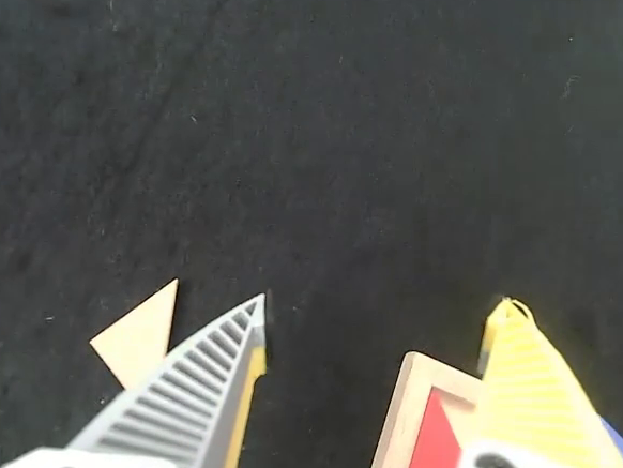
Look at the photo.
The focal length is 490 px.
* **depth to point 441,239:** 21.5 centimetres.
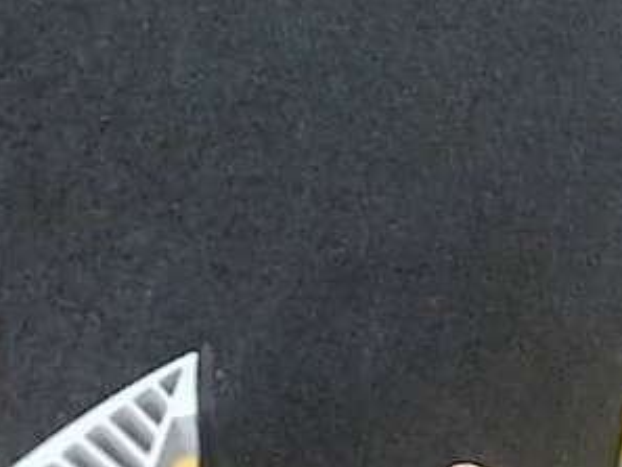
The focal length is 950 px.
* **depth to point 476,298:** 20.3 centimetres.
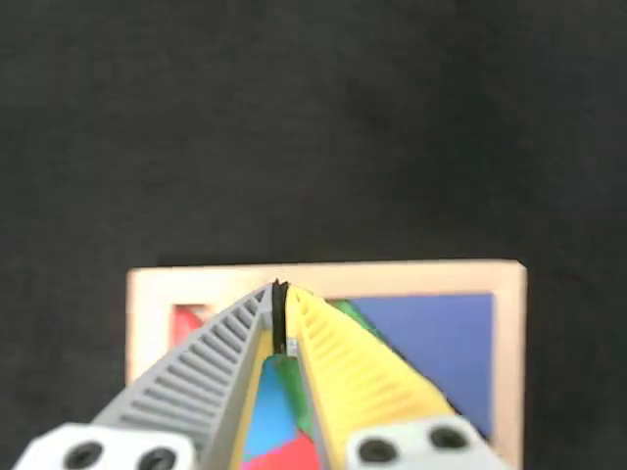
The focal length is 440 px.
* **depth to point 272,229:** 13.7 centimetres.
